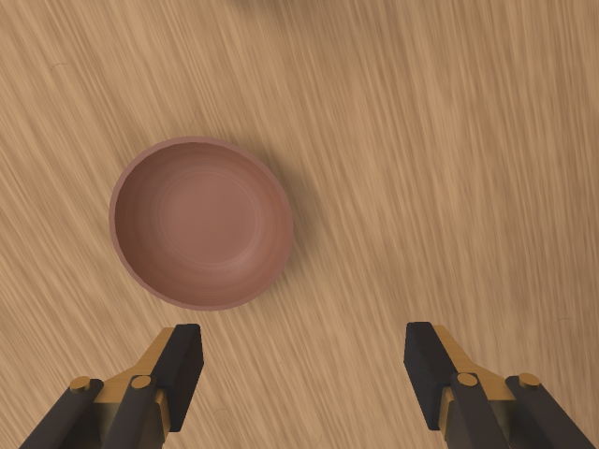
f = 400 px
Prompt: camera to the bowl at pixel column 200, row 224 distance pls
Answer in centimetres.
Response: Roughly 22.8 centimetres.

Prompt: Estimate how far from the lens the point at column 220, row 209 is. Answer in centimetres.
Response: Its depth is about 22.5 centimetres.

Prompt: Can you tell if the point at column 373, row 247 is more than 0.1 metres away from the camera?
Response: yes

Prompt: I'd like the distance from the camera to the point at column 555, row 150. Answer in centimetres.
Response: Its depth is about 21.9 centimetres.

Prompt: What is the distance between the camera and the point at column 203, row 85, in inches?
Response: It's about 8.2 inches away.

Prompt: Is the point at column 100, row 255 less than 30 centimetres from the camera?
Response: yes

